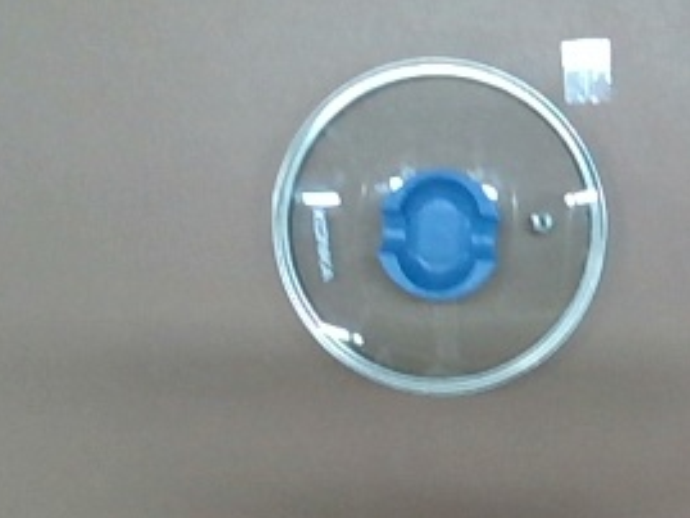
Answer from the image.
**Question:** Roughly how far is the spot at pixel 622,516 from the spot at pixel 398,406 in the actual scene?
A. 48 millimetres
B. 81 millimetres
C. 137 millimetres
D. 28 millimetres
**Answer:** C.

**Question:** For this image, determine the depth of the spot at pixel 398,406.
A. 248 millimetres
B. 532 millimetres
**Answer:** B.

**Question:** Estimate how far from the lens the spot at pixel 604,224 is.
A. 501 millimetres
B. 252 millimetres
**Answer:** A.

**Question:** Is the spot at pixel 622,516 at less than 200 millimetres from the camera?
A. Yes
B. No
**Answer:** B.

